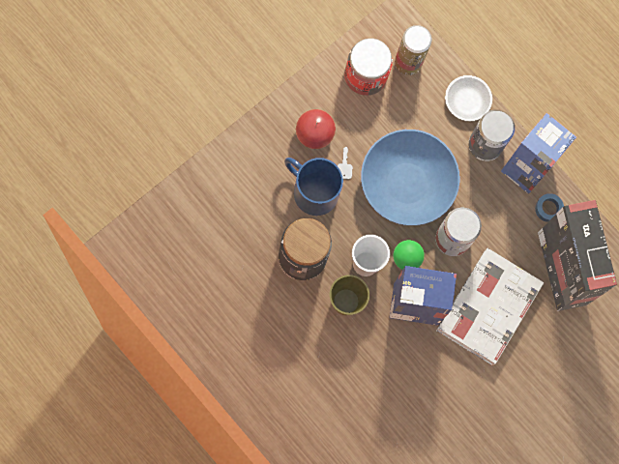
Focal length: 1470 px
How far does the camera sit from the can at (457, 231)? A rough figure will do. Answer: 2.6 meters
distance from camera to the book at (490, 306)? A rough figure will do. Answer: 2.7 meters
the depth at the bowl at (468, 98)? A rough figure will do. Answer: 2.8 meters
